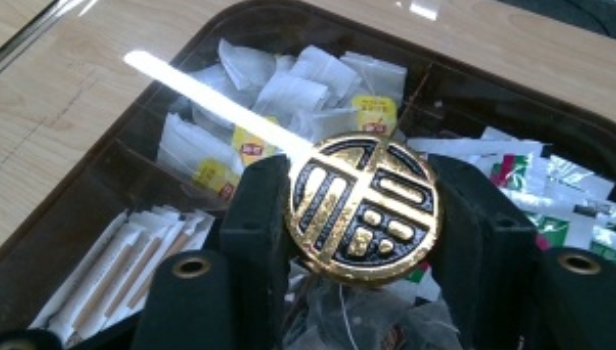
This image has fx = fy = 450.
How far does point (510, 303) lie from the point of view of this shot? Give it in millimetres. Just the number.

74

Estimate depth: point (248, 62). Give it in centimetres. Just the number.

27.1

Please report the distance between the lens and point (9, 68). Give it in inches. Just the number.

13.3

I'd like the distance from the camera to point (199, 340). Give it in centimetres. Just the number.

5.5

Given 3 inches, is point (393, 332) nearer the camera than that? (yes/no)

No

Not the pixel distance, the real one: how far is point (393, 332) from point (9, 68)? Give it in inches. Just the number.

13.3

